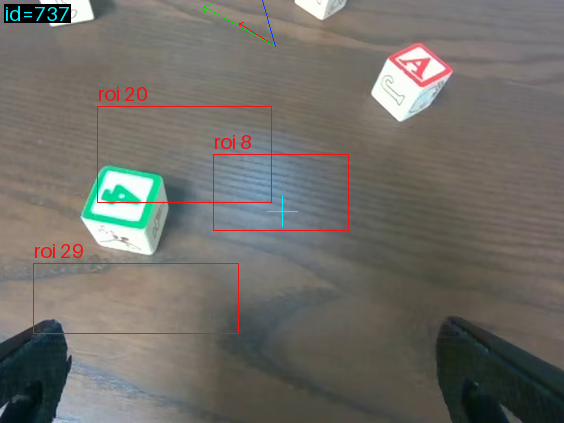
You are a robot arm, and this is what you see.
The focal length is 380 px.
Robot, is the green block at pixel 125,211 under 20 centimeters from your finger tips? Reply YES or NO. YES.
